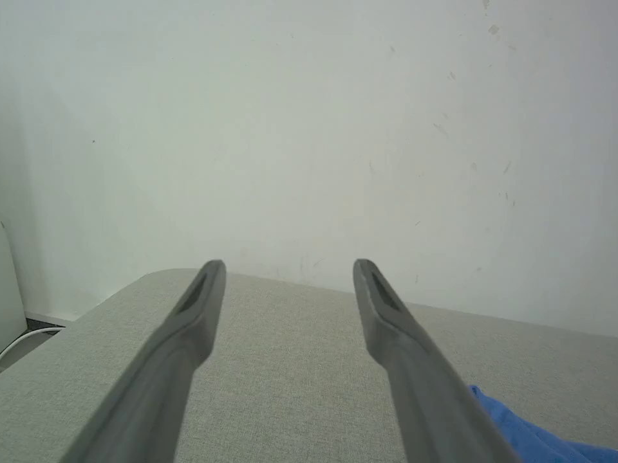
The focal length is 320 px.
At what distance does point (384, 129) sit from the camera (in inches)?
24.77

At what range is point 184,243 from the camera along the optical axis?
74.7 centimetres

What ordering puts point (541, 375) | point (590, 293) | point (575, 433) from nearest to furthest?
point (575, 433)
point (541, 375)
point (590, 293)

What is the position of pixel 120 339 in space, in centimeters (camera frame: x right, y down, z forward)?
(-23.6, 13.5, 39.0)

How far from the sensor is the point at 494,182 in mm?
640

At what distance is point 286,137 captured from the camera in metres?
0.65

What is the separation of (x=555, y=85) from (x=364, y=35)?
0.37 meters

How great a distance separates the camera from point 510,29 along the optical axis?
554mm

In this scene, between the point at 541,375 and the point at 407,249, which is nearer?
the point at 541,375

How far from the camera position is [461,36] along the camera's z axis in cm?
56.6

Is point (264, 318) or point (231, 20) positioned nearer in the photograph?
point (264, 318)

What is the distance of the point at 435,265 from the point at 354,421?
1.571 ft

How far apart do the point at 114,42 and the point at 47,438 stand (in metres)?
0.69

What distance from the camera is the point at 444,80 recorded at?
59.1cm

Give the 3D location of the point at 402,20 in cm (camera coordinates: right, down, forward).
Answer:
(17.0, -38.8, 56.6)

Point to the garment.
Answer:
[533,440]

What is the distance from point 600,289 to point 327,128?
685mm

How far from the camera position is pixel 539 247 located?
0.67 meters
